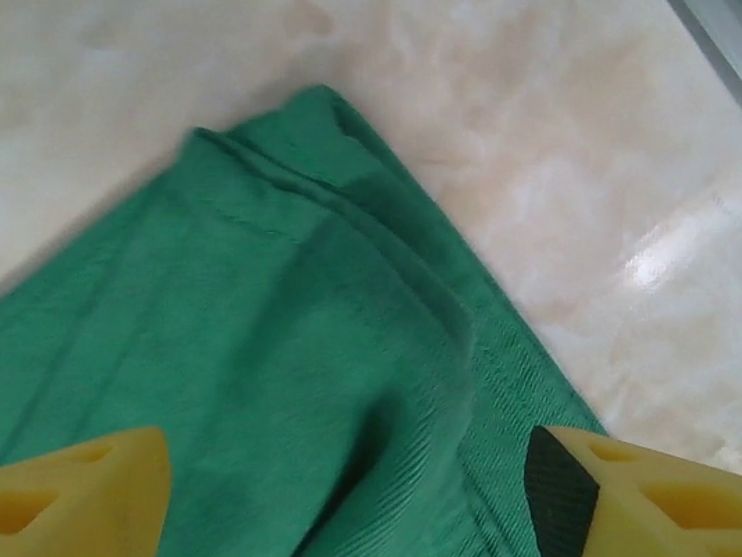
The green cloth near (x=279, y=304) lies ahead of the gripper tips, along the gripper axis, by 6.2 cm.
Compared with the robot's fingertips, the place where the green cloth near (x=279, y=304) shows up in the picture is higher.
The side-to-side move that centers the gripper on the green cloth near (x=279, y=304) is 2.0 cm to the left.
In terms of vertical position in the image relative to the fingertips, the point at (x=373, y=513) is further down.
